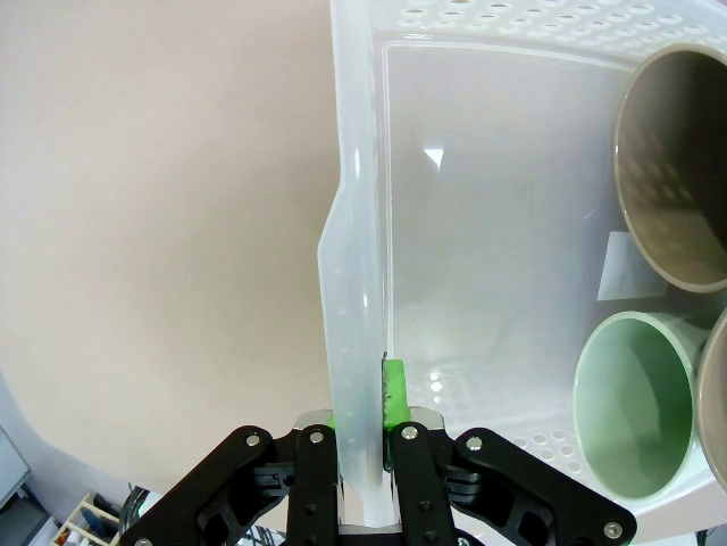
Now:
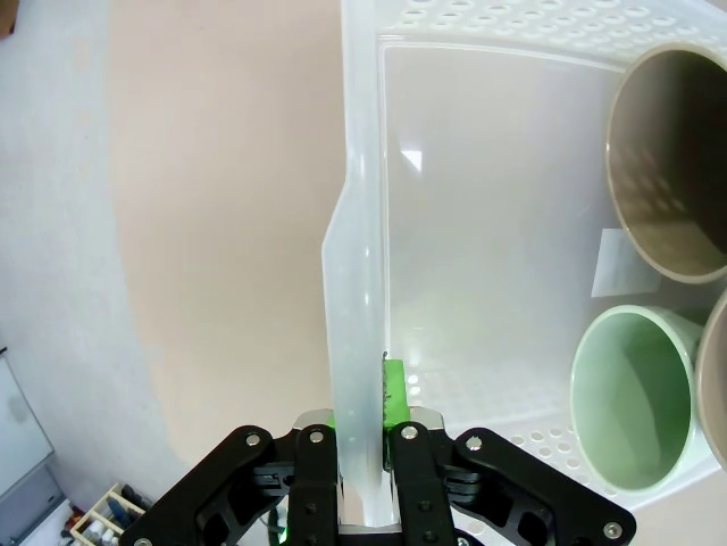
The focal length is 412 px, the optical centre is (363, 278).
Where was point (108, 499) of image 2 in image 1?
[82, 510]
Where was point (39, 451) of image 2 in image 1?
[15, 470]
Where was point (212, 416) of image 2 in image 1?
[34, 391]
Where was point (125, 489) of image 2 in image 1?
[96, 498]
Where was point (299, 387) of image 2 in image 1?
[57, 359]
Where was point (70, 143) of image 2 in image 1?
[1, 171]
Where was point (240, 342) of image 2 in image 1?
[23, 327]
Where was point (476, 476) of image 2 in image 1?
on the gripper
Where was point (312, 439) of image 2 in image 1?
on the gripper
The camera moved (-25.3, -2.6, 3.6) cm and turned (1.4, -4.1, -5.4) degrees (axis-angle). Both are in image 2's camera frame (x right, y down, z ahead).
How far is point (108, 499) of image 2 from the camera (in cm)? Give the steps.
In image 1: (82, 510)
Lens distortion: too large to triangulate
Estimated depth ≈ 251.7 cm
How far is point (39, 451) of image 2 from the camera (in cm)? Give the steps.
In image 1: (15, 470)
Lens distortion: too large to triangulate
Estimated depth ≈ 279.2 cm
